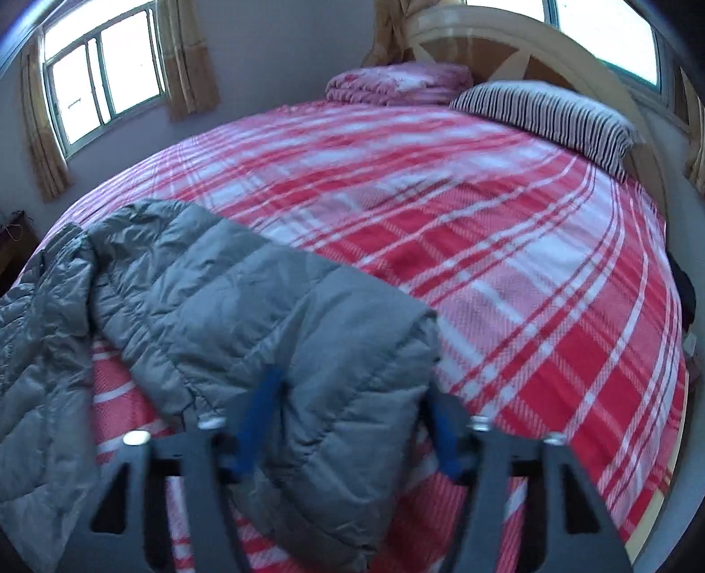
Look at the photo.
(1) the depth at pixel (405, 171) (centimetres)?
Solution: 31.9 centimetres
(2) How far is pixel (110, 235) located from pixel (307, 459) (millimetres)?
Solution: 268 millimetres
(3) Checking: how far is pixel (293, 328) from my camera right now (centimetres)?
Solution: 11.9 centimetres
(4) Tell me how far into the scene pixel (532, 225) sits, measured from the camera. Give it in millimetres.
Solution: 214 millimetres
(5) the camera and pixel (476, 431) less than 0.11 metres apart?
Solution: Yes
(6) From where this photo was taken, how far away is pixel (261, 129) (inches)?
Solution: 27.9 inches
